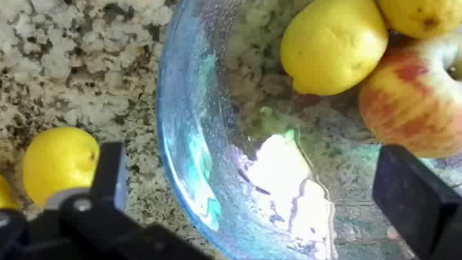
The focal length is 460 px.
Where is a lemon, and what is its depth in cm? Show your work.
Pixel: (336, 35)
Opposite edges: (313, 2), (354, 85)
Span in the image = √((354 - 313)² + (85 - 2)²) = 93 px
Physical span ≈ 5.8 cm
Depth = focal length · physical span / span in the image = 460 · 5.8 / 93 = 28.7 cm
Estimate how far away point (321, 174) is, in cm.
38.6
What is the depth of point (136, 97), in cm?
35.6
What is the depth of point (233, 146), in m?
0.361
